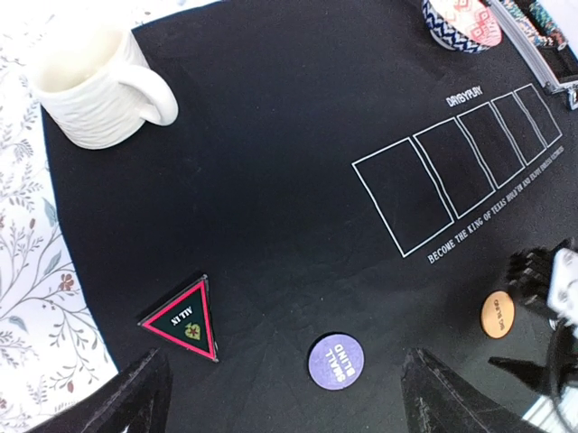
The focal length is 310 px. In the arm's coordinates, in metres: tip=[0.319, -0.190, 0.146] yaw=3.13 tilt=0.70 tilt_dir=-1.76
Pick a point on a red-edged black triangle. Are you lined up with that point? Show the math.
Red-edged black triangle: pixel (181, 320)
Going straight down, the gripper lands at: (261, 322)
Gap right in the image ≈ -0.061 m
Gap up in the image ≈ 0.001 m
Image right, in the arm's axes = (cos(yaw), sin(yaw)) = (cos(3.13), sin(3.13)) = (-1.000, 0.012)
Image up, in the arm's axes = (-sin(yaw), cos(yaw)) = (-0.012, -1.000)
Move = gap right × image right + gap up × image up = -0.061 × (-1.000, 0.012) + 0.001 × (-0.012, -1.000) = (0.061, -0.002) m
Target = tip + move = (0.319, -0.190) + (0.061, -0.002) = (0.380, -0.192) m
Length of the move = √(0.061² + (-0.002)²) = 0.061 m
Lined up (within 0.02 m)? 0.061 ≥ 0.02, so no
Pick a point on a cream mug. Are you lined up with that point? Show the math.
Cream mug: pixel (101, 99)
Going straight down, the gripper lands at: (261, 322)
Gap right in the image ≈ -0.125 m
Gap up in the image ≈ 0.152 m
Image right, in the arm's axes = (cos(yaw), sin(yaw)) = (cos(3.13), sin(3.13)) = (-1.000, 0.012)
Image up, in the arm's axes = (-sin(yaw), cos(yaw)) = (-0.012, -1.000)
Move = gap right × image right + gap up × image up = -0.125 × (-1.000, 0.012) + 0.152 × (-0.012, -1.000) = (0.123, -0.153) m
Target = tip + move = (0.319, -0.190) + (0.123, -0.153) = (0.442, -0.343) m
Length of the move = √(0.123² + (-0.153)²) = 0.196 m
Lined up (within 0.02 m)? 0.196 ≥ 0.02, so no
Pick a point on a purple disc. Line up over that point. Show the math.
Purple disc: pixel (336, 358)
Going straight down, the gripper lands at: (261, 322)
Gap right in the image ≈ 0.059 m
Gap up in the image ≈ -0.031 m
Image right, in the arm's axes = (cos(yaw), sin(yaw)) = (cos(3.13), sin(3.13)) = (-1.000, 0.012)
Image up, in the arm's axes = (-sin(yaw), cos(yaw)) = (-0.012, -1.000)
Move = gap right × image right + gap up × image up = 0.059 × (-1.000, 0.012) + (-0.031) × (-0.012, -1.000) = (-0.059, 0.032) m
Target = tip + move = (0.319, -0.190) + (-0.059, 0.032) = (0.260, -0.158) m
Length of the move = √((-0.059)² + 0.032²) = 0.067 m
Lined up before the move (within 0.02 m)? 0.067 ≥ 0.02, so no
